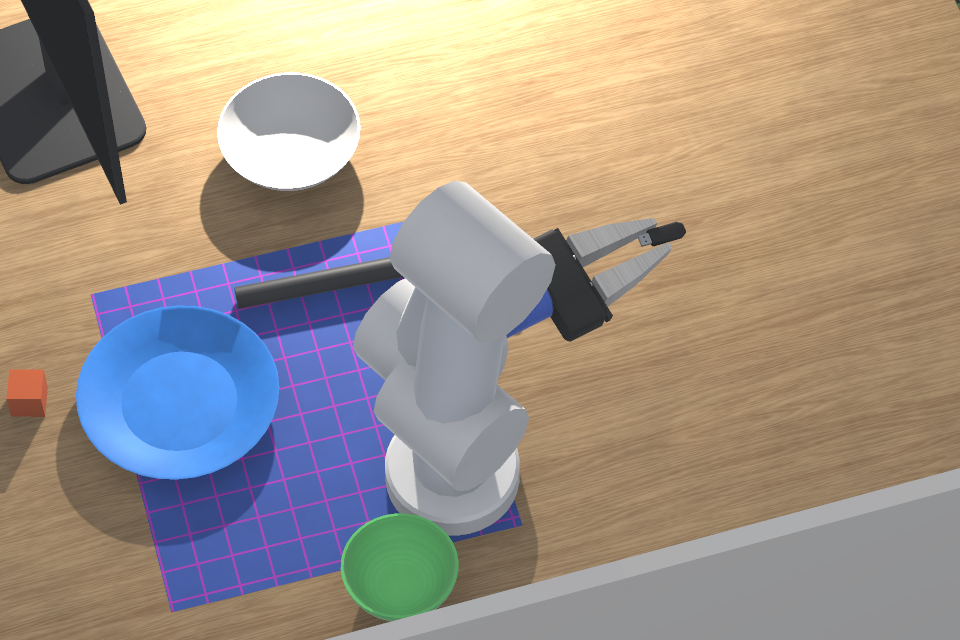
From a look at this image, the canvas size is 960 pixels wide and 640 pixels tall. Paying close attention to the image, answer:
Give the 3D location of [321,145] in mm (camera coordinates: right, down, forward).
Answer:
(-182, -201, 3575)

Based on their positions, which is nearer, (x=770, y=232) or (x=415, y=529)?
(x=415, y=529)

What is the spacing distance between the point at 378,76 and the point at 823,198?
1.766 ft

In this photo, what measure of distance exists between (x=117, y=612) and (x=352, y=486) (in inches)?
11.26

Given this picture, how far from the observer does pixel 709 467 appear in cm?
335.1

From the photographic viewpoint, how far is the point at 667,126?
359.4cm

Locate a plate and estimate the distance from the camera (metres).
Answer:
[177,392], 3.399 metres

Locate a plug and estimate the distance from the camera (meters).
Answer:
(662, 234), 3.338 meters

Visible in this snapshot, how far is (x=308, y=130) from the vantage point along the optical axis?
3587 millimetres

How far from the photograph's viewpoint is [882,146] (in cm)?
357.8

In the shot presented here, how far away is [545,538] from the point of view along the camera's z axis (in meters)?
3.306

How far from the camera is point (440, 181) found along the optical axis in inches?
139.89

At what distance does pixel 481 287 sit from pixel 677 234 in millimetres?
439

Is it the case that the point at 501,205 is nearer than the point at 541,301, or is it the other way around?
the point at 541,301

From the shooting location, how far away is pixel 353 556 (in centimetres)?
326.4

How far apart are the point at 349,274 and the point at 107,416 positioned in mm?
313

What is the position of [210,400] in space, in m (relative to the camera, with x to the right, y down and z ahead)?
(-0.294, 0.088, 3.393)

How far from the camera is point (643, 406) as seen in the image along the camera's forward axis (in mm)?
3393
